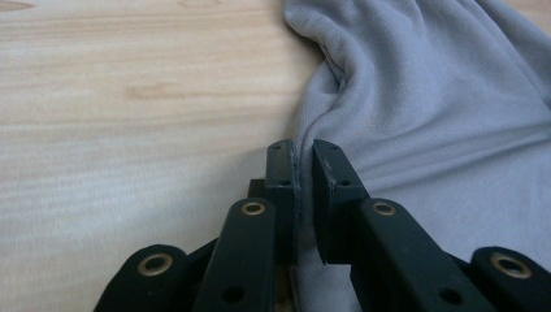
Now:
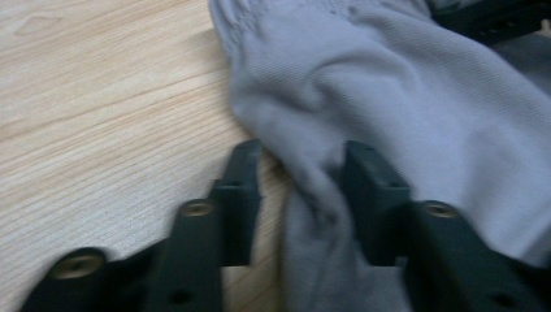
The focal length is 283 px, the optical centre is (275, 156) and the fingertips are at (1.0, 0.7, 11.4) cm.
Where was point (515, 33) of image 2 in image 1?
out of view
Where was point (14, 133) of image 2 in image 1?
[169, 94]
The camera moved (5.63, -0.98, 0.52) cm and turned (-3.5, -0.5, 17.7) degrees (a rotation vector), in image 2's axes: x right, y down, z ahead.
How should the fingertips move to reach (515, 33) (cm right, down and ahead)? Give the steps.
Same point in image 1: out of view, so can't triangulate
Depth by eye ≈ 11.4 cm
Right of the camera = (x - centre x) · depth / focal length = (515 - 275) · 11.4 / 283 = 9.7 cm
Down from the camera = (y - centre y) · depth / focal length = (33 - 156) · 11.4 / 283 = -5.0 cm
From the fingertips = (right, down, depth) - fingertips = (9.7, -5.0, 11.4) - (1.0, 0.7, 11.4) = (8.7, -5.7, 0.0) cm
Would the fingertips close on that exact spot? no
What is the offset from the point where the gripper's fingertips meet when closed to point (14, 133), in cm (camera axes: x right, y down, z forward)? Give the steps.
Same point in image 1: (169, 94)
Lens distortion: small
With the camera's turn undone = (169, 94) rotated by (3.5, 0.5, -17.7) degrees = (154, 111)
Disparity in x = 154 - 14 = 140 px
Pixels from centre = 154 - 275 = -121 px
Depth = (focal length · move right - pixels from centre · move ahead) / disparity = (283 · 5.63 - (-121) · 0.52) / 140 = (1593.29 - (-62.92)) / 140 = 1656.21 / 140 = 11.8 cm
Right of the camera = (x - centre x) · depth / focal length = (14 - 275) · 11.8 / 283 = -10.9 cm
Down from the camera = (y - centre y) · depth / focal length = (133 - 156) · 11.8 / 283 = -1.0 cm
From the fingertips = (right, down, depth) - fingertips = (-10.9, -1.0, 11.8) - (1.0, 0.7, 11.4) = (-11.9, -1.7, 0.4) cm
Would the fingertips close on that exact spot? no
